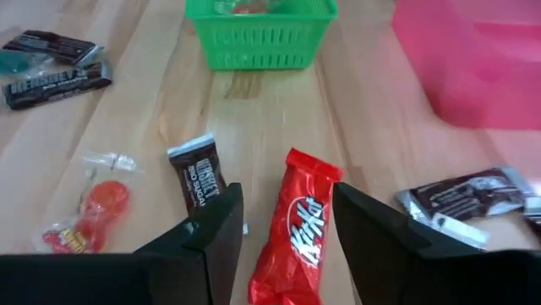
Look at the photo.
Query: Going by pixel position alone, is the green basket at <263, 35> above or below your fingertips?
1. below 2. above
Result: 2.
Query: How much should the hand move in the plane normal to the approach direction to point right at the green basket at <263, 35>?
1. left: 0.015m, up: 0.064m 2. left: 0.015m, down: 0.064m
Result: 1.
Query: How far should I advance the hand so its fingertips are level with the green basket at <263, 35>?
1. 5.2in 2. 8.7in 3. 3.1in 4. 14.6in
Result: 1.
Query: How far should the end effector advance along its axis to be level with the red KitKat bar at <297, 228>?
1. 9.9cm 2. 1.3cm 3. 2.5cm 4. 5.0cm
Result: 3.
